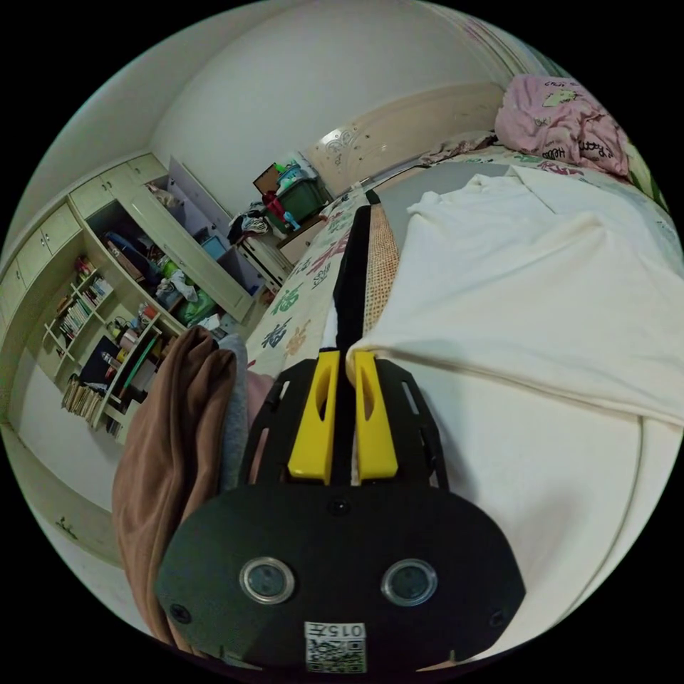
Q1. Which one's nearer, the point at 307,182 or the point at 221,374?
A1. The point at 221,374.

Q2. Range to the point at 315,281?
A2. Roughly 0.57 m.

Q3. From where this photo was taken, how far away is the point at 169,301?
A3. Roughly 1.83 m.

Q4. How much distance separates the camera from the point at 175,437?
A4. Roughly 0.15 m.

